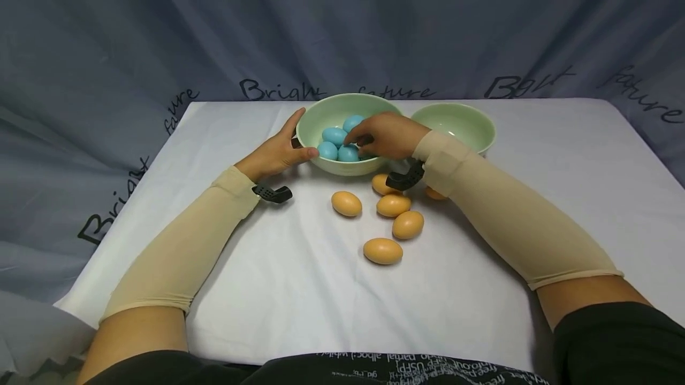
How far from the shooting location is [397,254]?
0.381m

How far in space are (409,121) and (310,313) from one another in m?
0.347

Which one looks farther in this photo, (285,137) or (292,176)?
(292,176)

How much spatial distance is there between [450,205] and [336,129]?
28.0 centimetres

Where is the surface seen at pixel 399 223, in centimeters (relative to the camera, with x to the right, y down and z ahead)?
(10.3, 5.4, 40.3)

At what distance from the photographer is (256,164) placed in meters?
0.431

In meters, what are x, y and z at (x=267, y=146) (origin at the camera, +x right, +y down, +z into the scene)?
(-0.118, -0.089, 0.446)

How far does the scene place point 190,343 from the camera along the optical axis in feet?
1.156

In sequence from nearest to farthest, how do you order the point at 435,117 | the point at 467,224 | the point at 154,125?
the point at 467,224 < the point at 435,117 < the point at 154,125

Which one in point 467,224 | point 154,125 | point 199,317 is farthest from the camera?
point 154,125

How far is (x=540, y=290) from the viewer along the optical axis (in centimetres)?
32.6

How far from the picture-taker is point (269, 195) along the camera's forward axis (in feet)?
1.425

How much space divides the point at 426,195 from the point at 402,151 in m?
0.125

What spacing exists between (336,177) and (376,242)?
17.5 cm

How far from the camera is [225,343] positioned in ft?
1.132

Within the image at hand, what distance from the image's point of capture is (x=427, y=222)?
43.4cm

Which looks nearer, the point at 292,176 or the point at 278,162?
the point at 278,162

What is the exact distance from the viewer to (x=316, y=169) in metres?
0.519

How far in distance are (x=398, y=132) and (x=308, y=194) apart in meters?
0.205

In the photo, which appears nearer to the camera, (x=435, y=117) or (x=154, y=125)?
(x=435, y=117)

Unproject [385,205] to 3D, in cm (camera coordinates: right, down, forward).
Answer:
(8.4, 2.4, 42.6)

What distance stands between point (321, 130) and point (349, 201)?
0.626 ft

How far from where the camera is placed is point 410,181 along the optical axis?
0.378 m
